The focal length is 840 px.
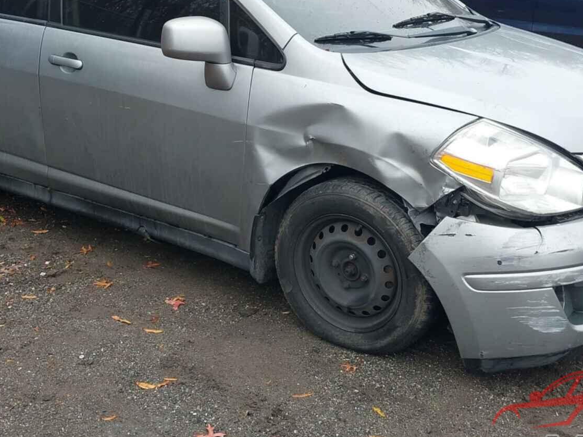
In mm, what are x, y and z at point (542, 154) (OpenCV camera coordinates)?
(893, -229, 3005)

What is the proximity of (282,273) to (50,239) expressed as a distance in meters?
1.76

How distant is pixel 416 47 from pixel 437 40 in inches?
8.8

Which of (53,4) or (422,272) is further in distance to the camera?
(53,4)

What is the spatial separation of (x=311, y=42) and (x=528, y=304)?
135 cm

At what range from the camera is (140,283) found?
4163 mm

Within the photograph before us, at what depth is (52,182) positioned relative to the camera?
4.31m

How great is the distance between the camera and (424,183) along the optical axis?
9.96ft

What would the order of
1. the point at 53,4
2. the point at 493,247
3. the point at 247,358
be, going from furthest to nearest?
1. the point at 53,4
2. the point at 247,358
3. the point at 493,247

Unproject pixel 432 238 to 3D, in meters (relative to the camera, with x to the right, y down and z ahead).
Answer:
(0.50, 0.07, 3.00)

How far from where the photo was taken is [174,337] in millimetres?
3634

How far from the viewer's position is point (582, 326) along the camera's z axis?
2999 mm

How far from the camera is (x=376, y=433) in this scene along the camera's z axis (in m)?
2.96

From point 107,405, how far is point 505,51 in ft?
7.41

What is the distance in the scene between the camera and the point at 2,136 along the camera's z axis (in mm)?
4460

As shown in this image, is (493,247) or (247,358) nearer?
(493,247)

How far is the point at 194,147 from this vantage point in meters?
3.65

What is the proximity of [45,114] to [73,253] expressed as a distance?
2.59 ft

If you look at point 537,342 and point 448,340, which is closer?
point 537,342

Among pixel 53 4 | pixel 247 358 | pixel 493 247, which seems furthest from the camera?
pixel 53 4

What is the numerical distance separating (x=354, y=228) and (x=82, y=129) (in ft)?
5.06

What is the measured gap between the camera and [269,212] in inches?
139

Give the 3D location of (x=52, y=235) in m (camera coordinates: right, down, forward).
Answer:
(-1.35, 0.10, 4.78)
